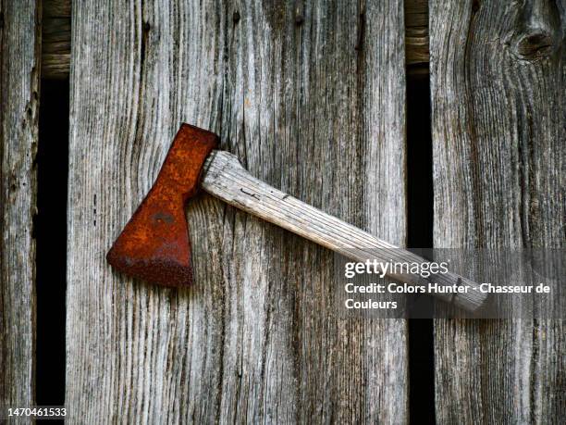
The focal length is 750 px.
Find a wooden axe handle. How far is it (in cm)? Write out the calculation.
Location: (320, 225)
Edge pixels: (203, 169), (481, 303)
Size in the image = √((481 - 203)² + (303 - 169)²) = 309 px
Physical size ≈ 28.0 cm
Distance = focal length · physical size / size in the image = 750 · 28.0 / 309 = 68.0 cm
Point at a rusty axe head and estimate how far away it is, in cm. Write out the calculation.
Location: (166, 215)
Edge pixels: (143, 278), (197, 128)
Size in the image = √((197 - 143)² + (278 - 128)²) = 159 px
Physical size ≈ 14.7 cm
Distance = focal length · physical size / size in the image = 750 · 14.7 / 159 = 69.3 cm
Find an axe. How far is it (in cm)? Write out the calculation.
Location: (253, 196)
Edge pixels: (142, 202), (484, 293)
Size in the image = √((484 - 142)² + (293 - 202)²) = 354 px
Physical size ≈ 32.6 cm
Distance = focal length · physical size / size in the image = 750 · 32.6 / 354 = 69.1 cm
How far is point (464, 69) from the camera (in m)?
0.705
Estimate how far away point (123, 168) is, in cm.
72.0
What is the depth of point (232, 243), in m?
0.711
